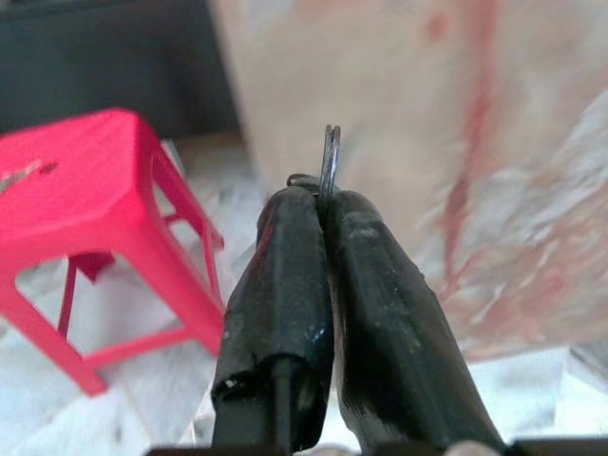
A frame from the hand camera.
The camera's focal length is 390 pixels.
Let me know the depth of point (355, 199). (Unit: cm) 8.4
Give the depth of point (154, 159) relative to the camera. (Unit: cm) 66.2
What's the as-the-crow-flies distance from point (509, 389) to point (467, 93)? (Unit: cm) 67.7
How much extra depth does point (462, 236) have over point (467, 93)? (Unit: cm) 8.0
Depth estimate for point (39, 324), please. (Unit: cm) 57.8
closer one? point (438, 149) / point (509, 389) point (438, 149)
